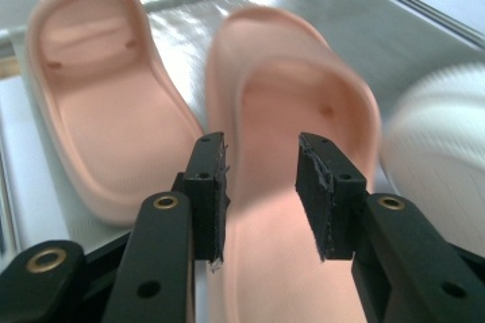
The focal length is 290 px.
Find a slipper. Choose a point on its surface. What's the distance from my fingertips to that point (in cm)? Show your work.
Where the fingertips would meet: pixel (269, 179), depth ≈ 11.2 cm
Slipper: pixel (124, 130), depth ≈ 18.5 cm
Ahead = object depth − fingertip depth = 18.5 − 11.2 = 7.3 cm
Right of the fingertips ≈ -8.5 cm
Down from the fingertips ≈ -2.6 cm
Distance = √(ahead² + right² + down²) = √(7.3² + (-8.5)² + (-2.6)²) = 11.5 cm
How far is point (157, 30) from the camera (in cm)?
30.9
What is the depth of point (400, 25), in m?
0.344
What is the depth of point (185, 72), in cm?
27.2
